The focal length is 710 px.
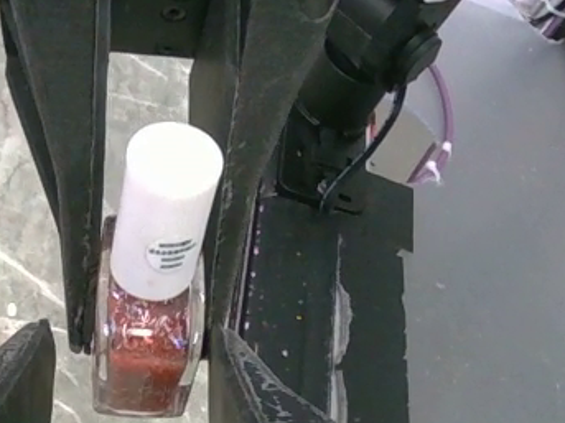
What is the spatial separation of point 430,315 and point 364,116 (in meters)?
0.16

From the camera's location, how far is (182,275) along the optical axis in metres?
0.12

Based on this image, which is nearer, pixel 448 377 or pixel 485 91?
pixel 448 377

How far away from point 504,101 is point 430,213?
0.631 feet

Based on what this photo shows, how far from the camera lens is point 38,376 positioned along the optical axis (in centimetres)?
11.7

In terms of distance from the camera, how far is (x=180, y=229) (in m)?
0.11

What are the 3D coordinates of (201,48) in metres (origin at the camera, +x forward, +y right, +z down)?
(0.171, -0.020, -0.039)

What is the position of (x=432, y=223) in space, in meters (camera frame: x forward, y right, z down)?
(0.582, 0.113, 0.010)

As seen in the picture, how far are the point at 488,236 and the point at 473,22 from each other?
288 millimetres

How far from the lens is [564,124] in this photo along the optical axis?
2.413ft

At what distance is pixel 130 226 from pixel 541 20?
799 millimetres

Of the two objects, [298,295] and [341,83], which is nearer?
[298,295]

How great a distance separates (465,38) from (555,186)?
0.18 m

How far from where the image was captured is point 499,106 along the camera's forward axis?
2.339ft

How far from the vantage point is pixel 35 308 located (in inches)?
16.18

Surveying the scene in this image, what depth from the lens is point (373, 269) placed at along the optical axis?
0.53 metres

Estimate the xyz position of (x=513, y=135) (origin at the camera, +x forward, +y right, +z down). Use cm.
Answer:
(69.3, 20.4, -6.7)

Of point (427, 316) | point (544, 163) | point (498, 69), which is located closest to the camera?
point (427, 316)

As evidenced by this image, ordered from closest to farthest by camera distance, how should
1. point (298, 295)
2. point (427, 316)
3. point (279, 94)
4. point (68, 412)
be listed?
point (279, 94)
point (68, 412)
point (298, 295)
point (427, 316)

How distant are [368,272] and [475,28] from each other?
14.53 inches

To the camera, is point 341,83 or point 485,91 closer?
point 341,83

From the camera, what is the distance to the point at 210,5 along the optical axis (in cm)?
16.5

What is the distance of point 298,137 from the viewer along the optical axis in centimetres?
56.7
